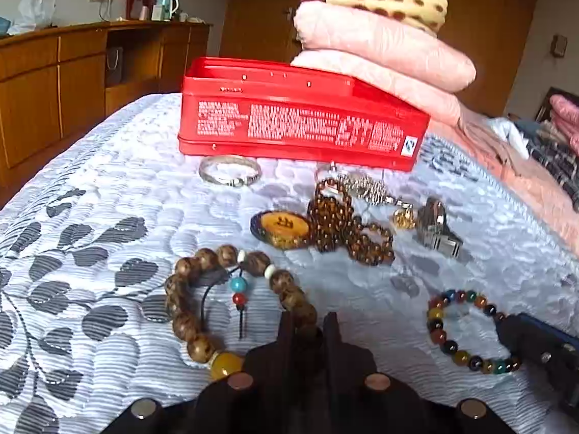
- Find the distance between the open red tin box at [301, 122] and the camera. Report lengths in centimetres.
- 25.9 centimetres.
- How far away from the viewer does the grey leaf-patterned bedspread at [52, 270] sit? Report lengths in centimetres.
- 12.1 centimetres.
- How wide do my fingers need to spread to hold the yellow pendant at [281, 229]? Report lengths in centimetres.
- 3.5 centimetres.
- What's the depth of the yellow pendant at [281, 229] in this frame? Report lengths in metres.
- 0.178 metres.
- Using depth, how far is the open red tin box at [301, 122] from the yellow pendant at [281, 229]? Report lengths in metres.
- 0.129 metres.
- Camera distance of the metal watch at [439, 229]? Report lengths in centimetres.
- 20.4 centimetres.
